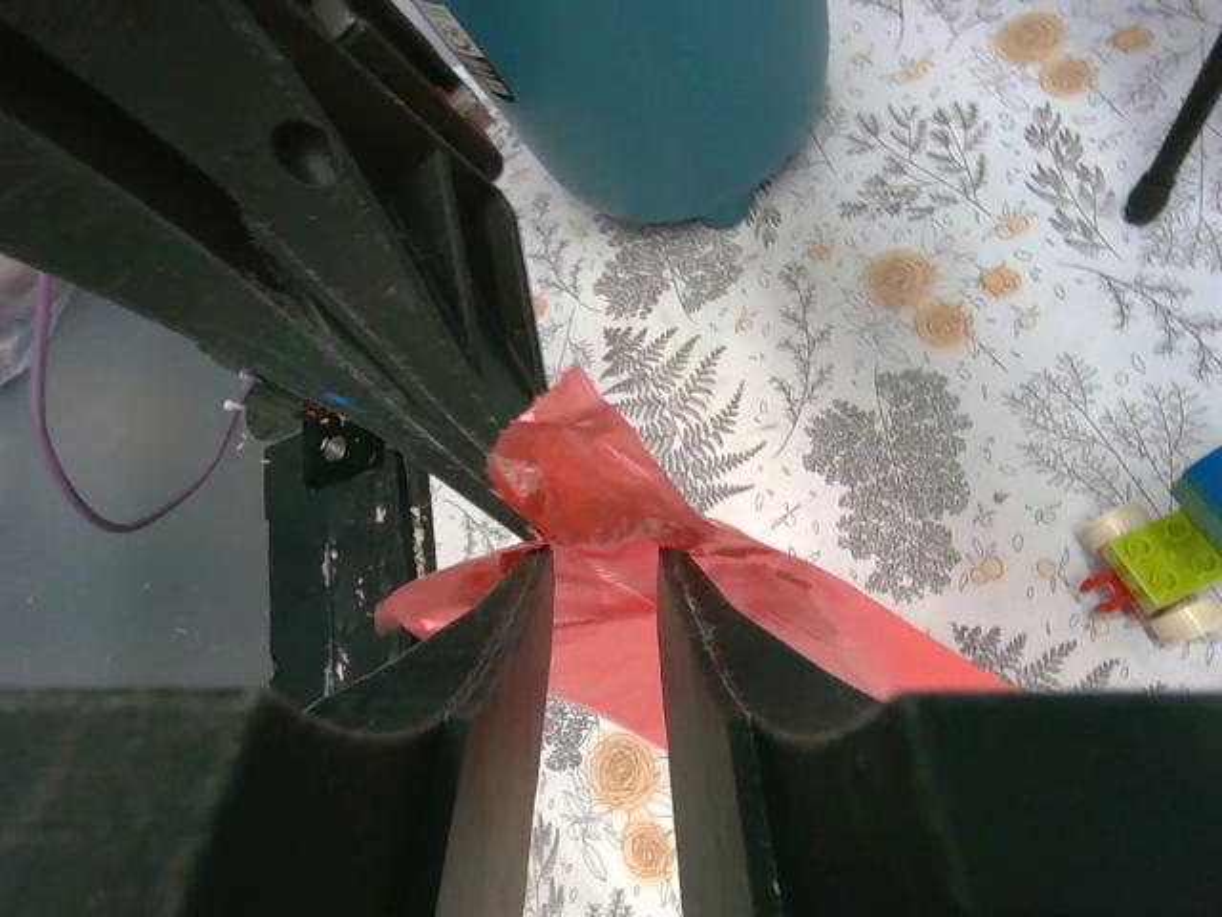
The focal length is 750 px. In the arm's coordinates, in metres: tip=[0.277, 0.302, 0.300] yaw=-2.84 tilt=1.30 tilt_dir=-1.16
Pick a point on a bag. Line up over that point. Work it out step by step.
Bag: pixel (569, 467)
Where the gripper would land: (808, 703)
Error right in the picture ~ -0.001 m
Error up in the picture ~ 0.014 m
Picture right, in the arm's axes = (cos(yaw), sin(yaw)) = (cos(-2.84), sin(-2.84)) = (-0.955, -0.297)
Picture up, in the arm's axes = (-sin(yaw), cos(yaw)) = (0.297, -0.955)
Move = error right * picture right + error up * picture up = -0.001 * (-0.955, -0.297) + 0.014 * (0.297, -0.955) = (0.005, -0.013) m
Target = tip + move = (0.277, 0.302) + (0.005, -0.013) = (0.282, 0.289) m
Length of the move = sqrt(0.005**2 + (-0.013)**2) = 0.014 m
Lined up to begin with (within 0.02 m)? 0.014 < 0.02, so yes
